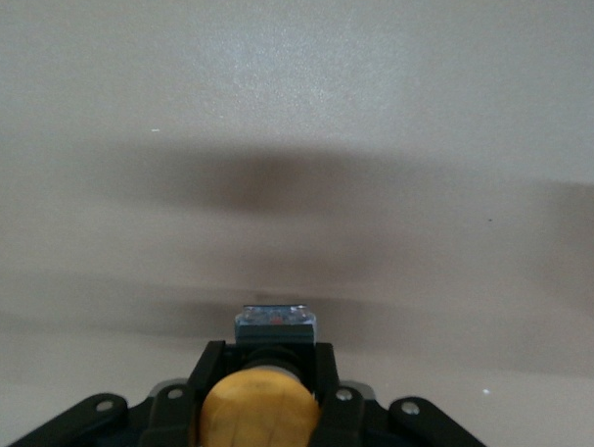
Tell me the distance between the camera and the surface at column 355, row 320.
(A) 43.3 cm
(B) 21.1 cm
Answer: (B) 21.1 cm
Please verify whether the lens is less than 9.3 cm from the surface at column 244, row 315.
(A) Yes
(B) No
Answer: (B) No
Can you tell how far the surface at column 68, row 247 is from the camera?
(A) 4.0 cm
(B) 11.7 cm
(C) 6.8 cm
(D) 20.0 cm
Answer: (D) 20.0 cm
need distance the surface at column 293, row 289 to the surface at column 355, row 320
(A) 3.9 cm
(B) 2.6 cm
Answer: (A) 3.9 cm
Compute the norm of the vector from the surface at column 293, row 270 to the surface at column 244, row 315.
(A) 8.5 cm
(B) 16.9 cm
(C) 4.3 cm
Answer: (C) 4.3 cm
Estimate how far from the lens the surface at column 293, row 289 is.
(A) 20.6 cm
(B) 11.1 cm
(C) 38.3 cm
Answer: (A) 20.6 cm
9.3 cm — is the surface at column 272, row 198 closer than that to the camera?
(A) No
(B) Yes
Answer: (A) No
